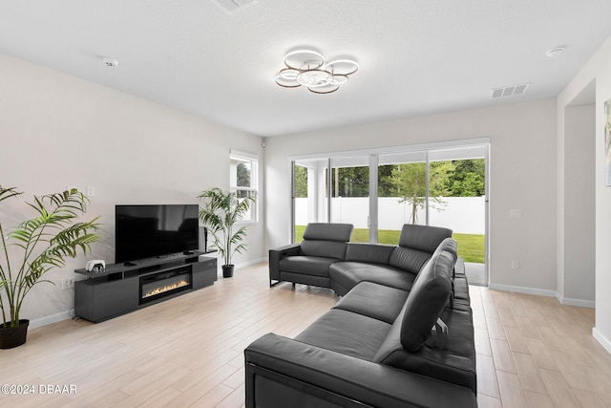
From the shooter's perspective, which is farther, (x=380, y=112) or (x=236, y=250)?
(x=236, y=250)

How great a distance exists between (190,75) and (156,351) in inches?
111

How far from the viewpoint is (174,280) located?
3.95 metres

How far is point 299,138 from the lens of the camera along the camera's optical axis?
5.96m

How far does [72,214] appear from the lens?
324cm

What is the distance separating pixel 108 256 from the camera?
3.60 m

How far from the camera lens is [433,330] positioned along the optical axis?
55.4 inches

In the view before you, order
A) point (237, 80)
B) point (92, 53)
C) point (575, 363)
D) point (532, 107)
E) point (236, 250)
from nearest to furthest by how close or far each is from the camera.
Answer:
point (575, 363) → point (92, 53) → point (237, 80) → point (532, 107) → point (236, 250)

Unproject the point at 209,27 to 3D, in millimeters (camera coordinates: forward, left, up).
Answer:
(2324, 776, 1428)

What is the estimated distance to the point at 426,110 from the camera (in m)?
4.45

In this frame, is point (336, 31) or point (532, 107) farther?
point (532, 107)

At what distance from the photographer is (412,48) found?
2.64 m

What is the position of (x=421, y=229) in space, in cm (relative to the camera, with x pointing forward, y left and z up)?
(380, -153, -34)

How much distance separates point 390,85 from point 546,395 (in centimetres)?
320

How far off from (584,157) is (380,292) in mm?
3157

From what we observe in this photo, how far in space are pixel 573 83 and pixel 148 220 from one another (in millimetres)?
5409

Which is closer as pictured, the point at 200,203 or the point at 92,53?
the point at 92,53

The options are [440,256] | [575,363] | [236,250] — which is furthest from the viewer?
[236,250]

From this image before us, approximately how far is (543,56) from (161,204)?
4.71 meters

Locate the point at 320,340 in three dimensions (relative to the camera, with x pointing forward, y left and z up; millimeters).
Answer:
(1802, -93, -856)

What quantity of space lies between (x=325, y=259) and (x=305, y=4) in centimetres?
323

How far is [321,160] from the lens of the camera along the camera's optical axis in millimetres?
5883

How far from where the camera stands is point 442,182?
189 inches
